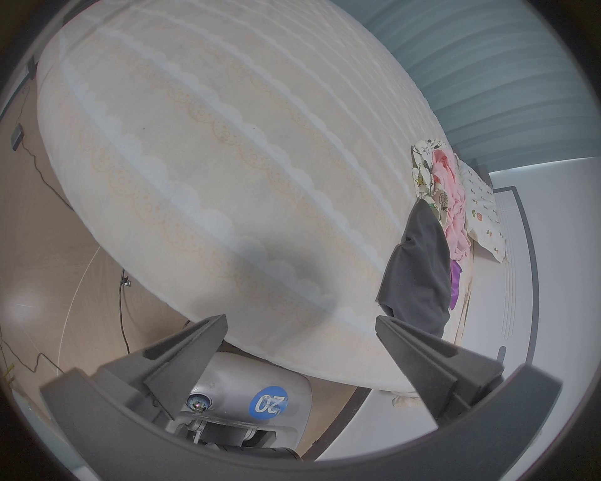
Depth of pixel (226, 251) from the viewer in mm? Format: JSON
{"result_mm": 103}
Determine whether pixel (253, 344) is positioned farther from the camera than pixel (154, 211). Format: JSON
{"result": true}
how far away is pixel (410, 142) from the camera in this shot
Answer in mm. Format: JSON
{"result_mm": 298}
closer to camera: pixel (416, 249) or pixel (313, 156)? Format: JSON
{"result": "pixel (313, 156)"}
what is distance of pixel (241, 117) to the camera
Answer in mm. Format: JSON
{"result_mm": 112}
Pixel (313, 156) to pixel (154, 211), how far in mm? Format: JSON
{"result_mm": 141}
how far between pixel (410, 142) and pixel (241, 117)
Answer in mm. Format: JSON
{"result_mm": 381}
